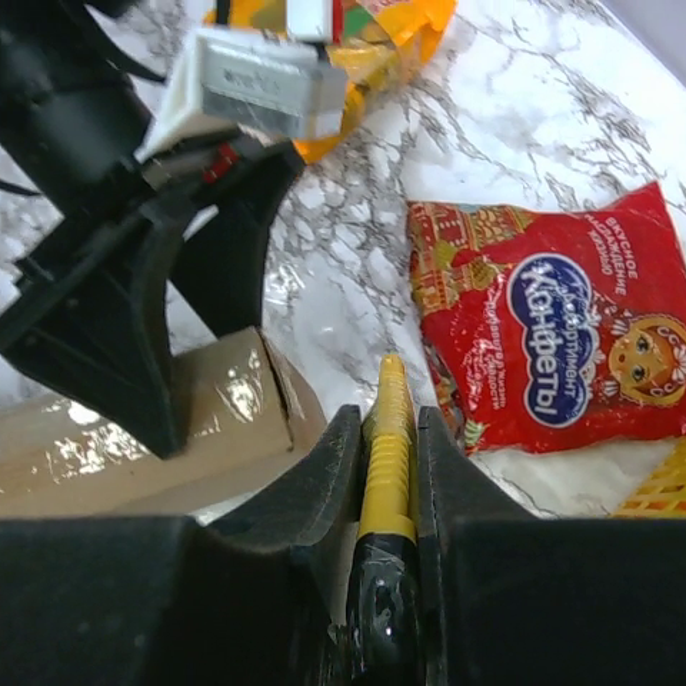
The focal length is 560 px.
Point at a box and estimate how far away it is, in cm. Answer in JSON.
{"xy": [39, 458], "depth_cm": 24.8}
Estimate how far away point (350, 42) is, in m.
0.448
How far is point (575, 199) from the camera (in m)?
0.495
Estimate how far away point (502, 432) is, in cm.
40.6
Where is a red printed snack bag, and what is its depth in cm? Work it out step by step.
Pixel: (566, 342)
Edges: (551, 213), (579, 447)
Size in pixels = sqrt((579 - 551)^2 + (447 - 213)^2) = 236 px
Actual size ≈ 17.7 cm
Depth = focal length * actual size / size in pixels = 560 * 17.7 / 236 = 42.0 cm
